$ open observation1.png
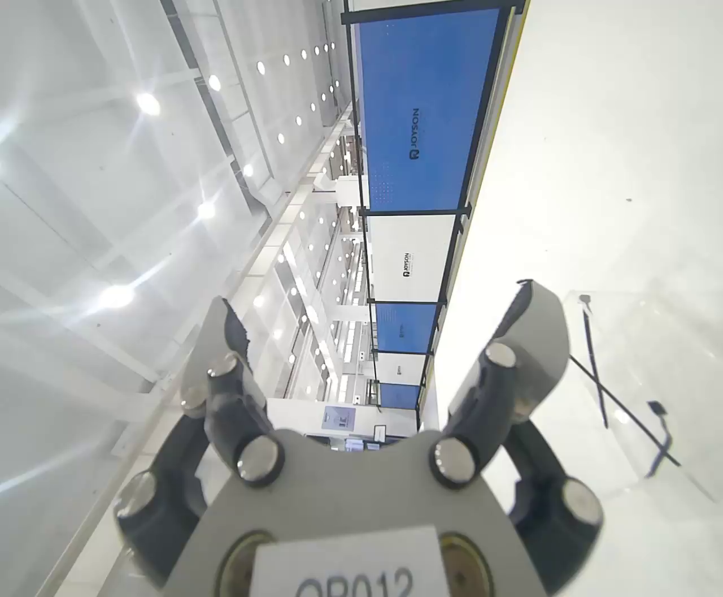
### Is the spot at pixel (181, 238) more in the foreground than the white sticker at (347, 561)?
No.

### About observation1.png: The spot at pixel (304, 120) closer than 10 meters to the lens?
Yes.

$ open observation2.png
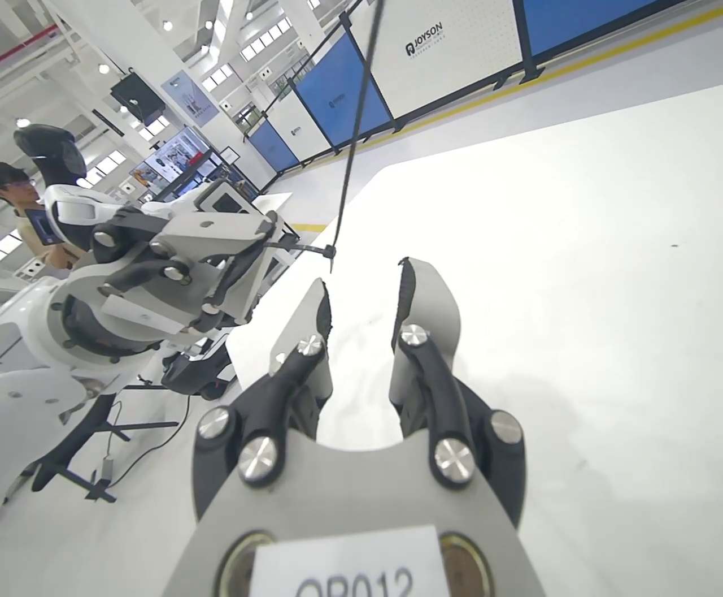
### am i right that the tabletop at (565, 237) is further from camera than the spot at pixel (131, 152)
No.

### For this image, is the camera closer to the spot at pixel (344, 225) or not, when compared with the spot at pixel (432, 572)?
No.

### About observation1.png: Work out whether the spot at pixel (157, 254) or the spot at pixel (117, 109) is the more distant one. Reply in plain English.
I think the spot at pixel (157, 254).

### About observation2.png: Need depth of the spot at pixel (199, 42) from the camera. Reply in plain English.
Somewhere near 4.46 meters.

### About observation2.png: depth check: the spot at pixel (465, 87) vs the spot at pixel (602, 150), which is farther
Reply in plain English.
The spot at pixel (465, 87) is the farther one.

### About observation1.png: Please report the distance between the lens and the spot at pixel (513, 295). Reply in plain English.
Estimated at 0.33 meters.

